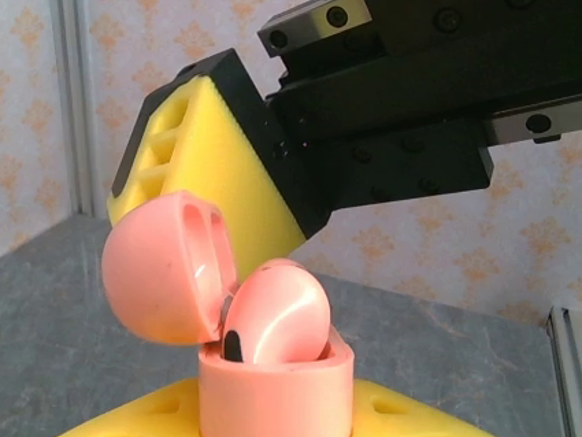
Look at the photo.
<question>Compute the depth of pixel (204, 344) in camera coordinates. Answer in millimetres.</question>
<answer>74</answer>
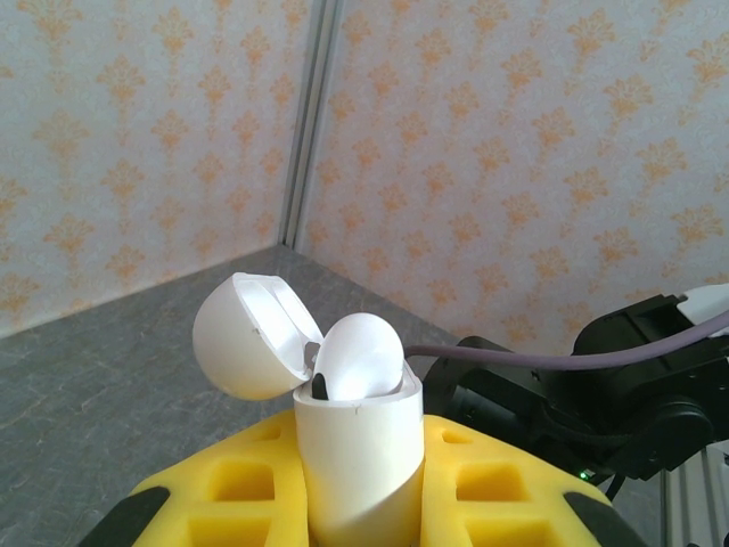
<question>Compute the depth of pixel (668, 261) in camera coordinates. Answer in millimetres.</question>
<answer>597</answer>
